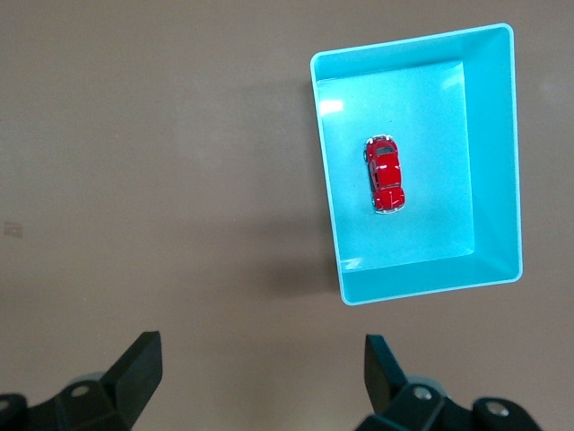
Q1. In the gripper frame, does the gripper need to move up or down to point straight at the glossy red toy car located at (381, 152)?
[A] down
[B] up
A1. B

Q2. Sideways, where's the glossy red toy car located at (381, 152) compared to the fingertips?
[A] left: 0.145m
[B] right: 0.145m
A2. B

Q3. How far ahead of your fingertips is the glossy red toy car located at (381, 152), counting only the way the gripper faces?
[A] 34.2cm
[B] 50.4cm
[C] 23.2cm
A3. A

